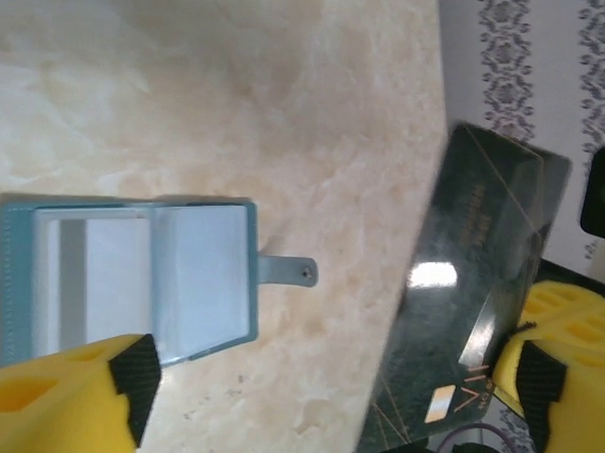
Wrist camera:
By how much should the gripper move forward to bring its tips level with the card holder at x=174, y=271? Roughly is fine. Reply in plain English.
The axial distance from the jaws to the card holder at x=174, y=271 is 15 cm.
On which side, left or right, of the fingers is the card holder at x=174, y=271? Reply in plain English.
Measured against the claw, the card holder at x=174, y=271 lies left.
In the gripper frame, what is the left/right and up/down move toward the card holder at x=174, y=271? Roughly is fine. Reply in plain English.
Aligning the claw with the card holder at x=174, y=271 in the gripper's own frame takes 10 cm to the left and 8 cm down.
